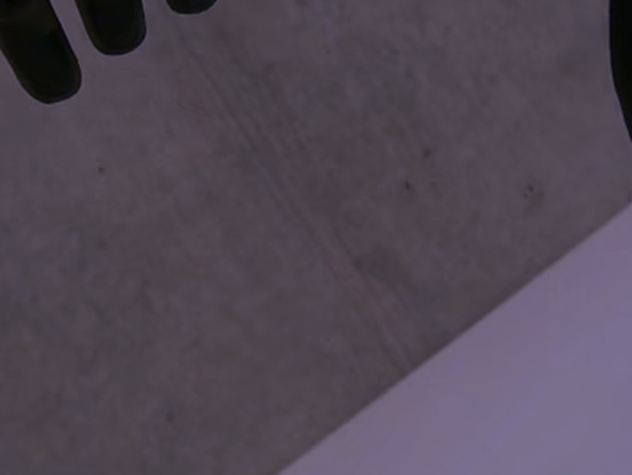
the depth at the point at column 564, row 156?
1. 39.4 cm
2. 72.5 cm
2. 72.5 cm
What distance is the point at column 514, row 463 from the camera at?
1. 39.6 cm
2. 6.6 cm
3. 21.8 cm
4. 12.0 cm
1. 39.6 cm
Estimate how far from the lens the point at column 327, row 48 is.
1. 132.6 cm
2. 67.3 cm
2. 67.3 cm
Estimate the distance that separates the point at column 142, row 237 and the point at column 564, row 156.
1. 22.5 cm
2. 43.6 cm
2. 43.6 cm
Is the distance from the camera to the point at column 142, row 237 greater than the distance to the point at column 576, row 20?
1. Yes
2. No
2. No
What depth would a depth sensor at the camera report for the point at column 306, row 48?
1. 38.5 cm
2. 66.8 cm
2. 66.8 cm
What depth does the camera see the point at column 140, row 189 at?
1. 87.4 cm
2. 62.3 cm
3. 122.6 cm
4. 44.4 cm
2. 62.3 cm
